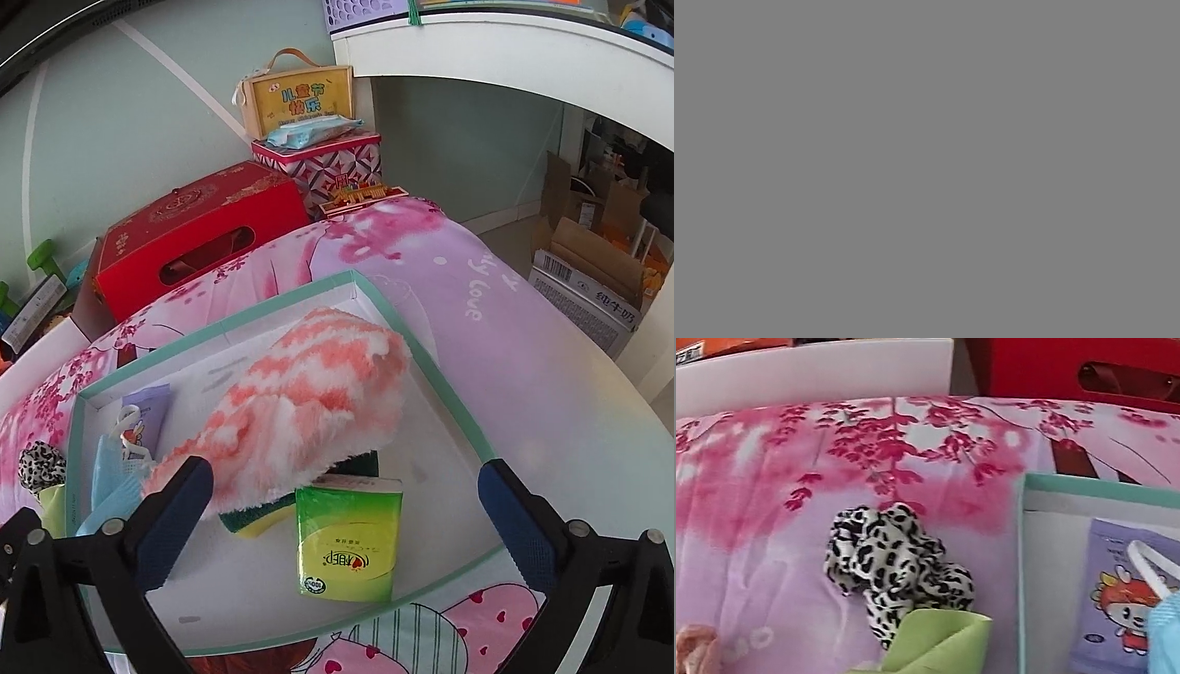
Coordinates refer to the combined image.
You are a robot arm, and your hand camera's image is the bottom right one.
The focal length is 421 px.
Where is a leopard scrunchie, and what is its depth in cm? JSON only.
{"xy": [892, 563], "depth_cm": 18.7}
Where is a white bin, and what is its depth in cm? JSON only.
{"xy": [769, 372], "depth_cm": 29.3}
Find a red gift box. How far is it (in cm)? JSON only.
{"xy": [1096, 338], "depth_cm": 36.9}
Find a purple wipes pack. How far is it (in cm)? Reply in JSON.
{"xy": [1114, 604], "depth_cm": 20.4}
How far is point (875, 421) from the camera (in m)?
0.29
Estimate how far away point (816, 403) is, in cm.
30.9
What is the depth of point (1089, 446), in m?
0.30
